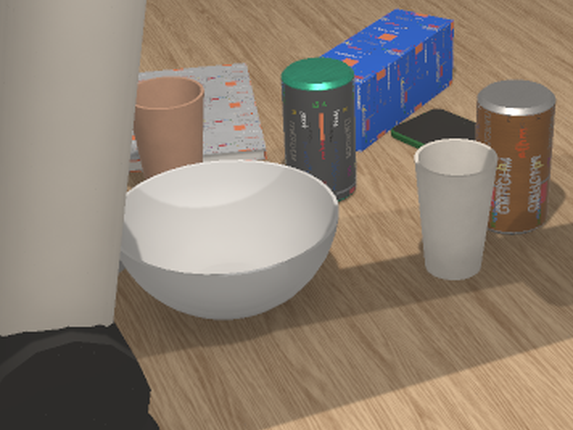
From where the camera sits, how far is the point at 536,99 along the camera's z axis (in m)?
1.070

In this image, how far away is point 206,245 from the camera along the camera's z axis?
1.100 metres

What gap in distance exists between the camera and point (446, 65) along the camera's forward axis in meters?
1.371

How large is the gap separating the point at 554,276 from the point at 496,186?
3.72 inches

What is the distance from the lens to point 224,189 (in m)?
1.108

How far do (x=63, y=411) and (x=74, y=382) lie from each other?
0.068ft

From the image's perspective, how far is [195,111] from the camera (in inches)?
45.08

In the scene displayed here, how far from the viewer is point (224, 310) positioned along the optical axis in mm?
976

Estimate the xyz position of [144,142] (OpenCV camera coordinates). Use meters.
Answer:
(-0.129, -0.066, 1.155)

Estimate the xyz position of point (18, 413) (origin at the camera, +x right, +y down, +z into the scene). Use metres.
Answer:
(-0.158, 0.116, 0.744)

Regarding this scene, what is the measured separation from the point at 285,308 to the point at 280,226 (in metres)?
0.090

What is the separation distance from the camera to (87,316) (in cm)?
75.6

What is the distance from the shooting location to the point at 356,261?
1.091m

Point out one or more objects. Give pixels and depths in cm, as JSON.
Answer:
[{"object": "cup", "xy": [169, 128], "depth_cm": 113.8}, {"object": "bowl", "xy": [227, 235], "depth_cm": 110.5}, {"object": "can", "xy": [321, 121], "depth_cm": 113.1}]
